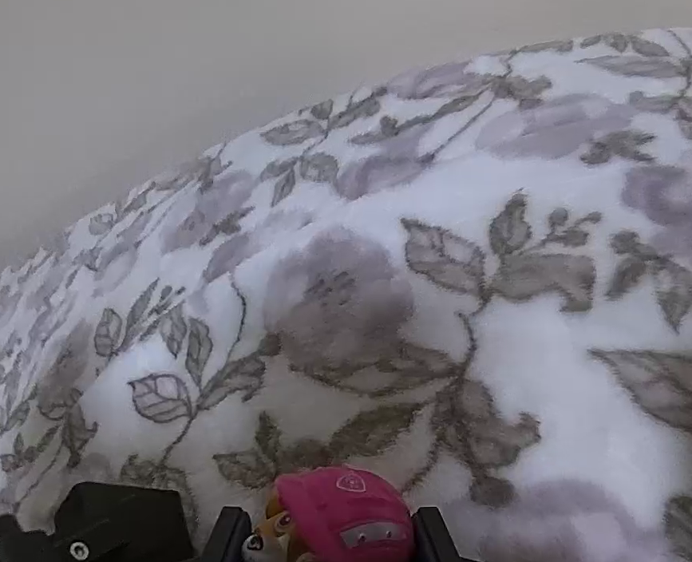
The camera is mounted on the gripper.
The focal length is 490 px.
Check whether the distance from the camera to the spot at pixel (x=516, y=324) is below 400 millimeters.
yep
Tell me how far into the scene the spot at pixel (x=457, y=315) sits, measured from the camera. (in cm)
16.4 centimeters
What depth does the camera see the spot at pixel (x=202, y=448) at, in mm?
179 millimeters
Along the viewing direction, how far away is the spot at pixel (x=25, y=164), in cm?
43.3 centimeters
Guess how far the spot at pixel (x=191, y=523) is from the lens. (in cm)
15.8 centimeters
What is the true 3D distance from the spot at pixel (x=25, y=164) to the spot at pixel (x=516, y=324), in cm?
50.2 centimeters
